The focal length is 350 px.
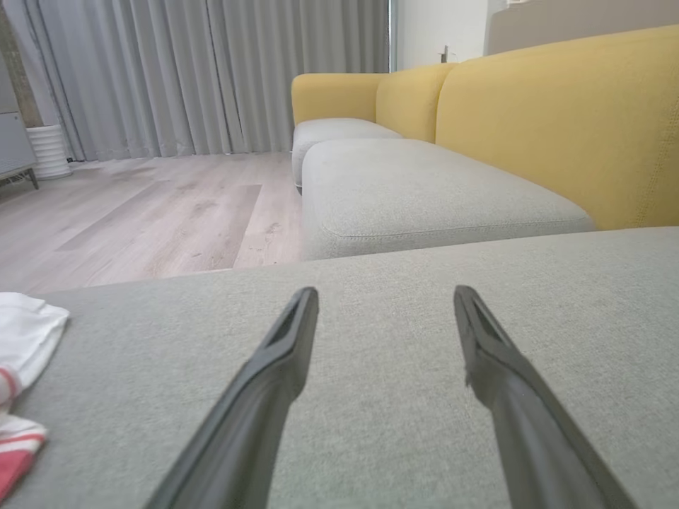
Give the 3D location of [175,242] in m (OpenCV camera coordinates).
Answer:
(-0.655, -0.048, 1.487)

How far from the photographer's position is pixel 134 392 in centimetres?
22.5

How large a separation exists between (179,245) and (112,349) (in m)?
1.264

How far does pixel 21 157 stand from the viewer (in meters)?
2.287

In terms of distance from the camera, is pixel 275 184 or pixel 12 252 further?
pixel 275 184

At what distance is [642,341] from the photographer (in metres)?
0.216

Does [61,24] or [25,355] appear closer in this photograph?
[25,355]

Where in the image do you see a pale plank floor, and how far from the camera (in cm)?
[143, 213], 186.0 cm

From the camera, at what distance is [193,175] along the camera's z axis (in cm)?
263.7

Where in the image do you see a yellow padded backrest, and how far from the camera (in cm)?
(610, 120), 62.3 cm

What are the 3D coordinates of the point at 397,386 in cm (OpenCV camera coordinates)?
(3.5, 8.0, 20.4)

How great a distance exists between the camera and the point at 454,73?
1.385 metres

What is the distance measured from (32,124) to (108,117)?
2.279 ft

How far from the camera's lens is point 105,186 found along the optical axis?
7.951ft

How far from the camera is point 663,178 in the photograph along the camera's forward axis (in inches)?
21.74

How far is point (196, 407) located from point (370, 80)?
2745 mm

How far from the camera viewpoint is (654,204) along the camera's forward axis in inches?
22.55

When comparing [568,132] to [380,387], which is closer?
[380,387]

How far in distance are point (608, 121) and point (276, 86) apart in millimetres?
3156
